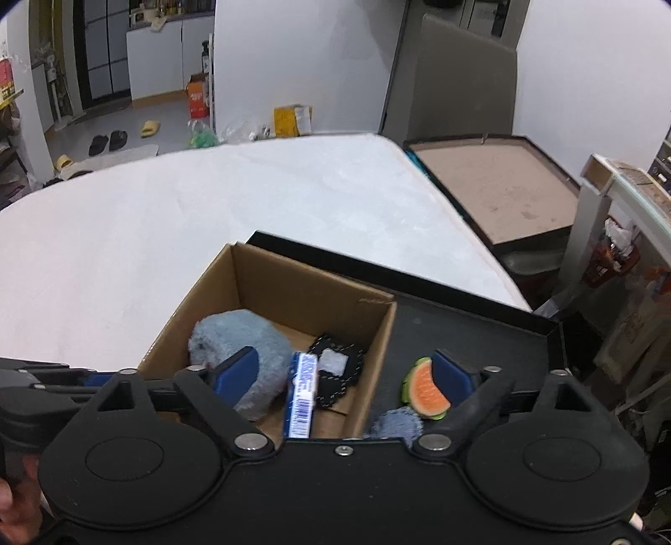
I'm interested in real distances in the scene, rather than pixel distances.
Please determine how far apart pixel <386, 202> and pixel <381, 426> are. around 36.4cm
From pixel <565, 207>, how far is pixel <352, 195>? around 51.5cm
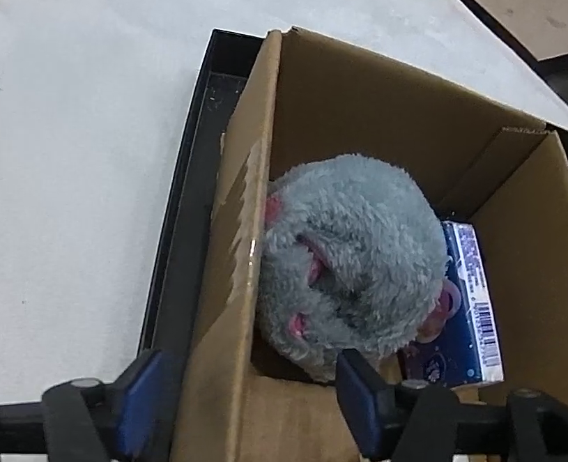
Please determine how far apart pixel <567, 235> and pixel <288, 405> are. around 14.8cm
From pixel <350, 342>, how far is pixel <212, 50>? around 20.8cm
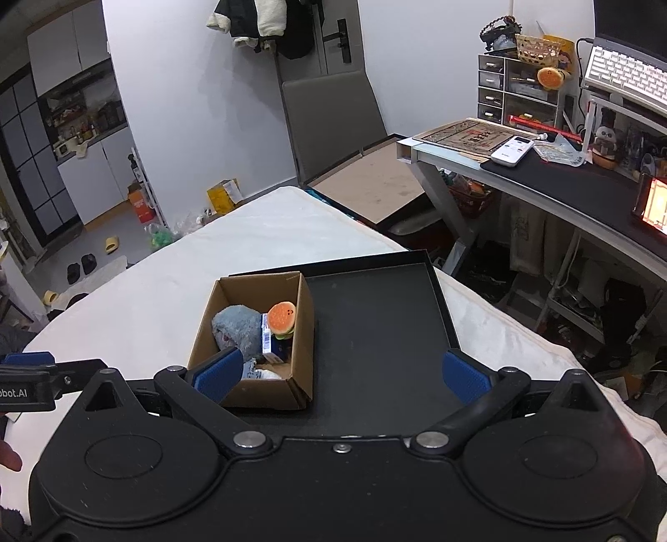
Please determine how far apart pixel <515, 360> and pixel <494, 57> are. around 67.6cm
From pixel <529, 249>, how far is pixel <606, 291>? around 28.3cm
